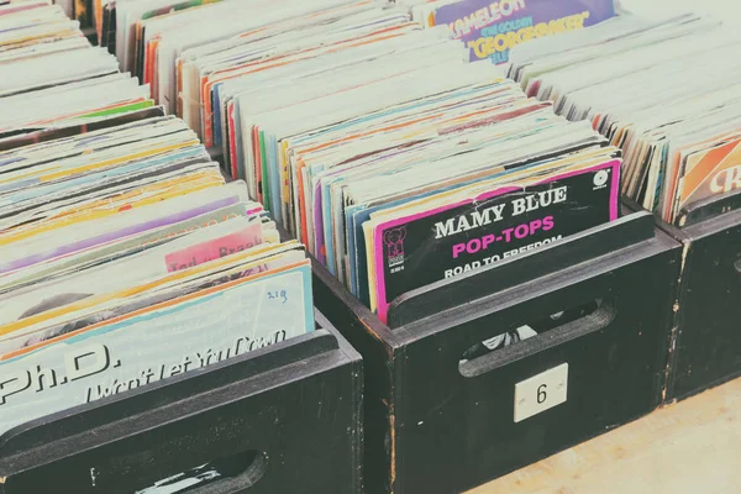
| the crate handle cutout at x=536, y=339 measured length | 109 mm |
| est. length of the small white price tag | 43 mm |
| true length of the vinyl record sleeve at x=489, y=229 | 160 mm |
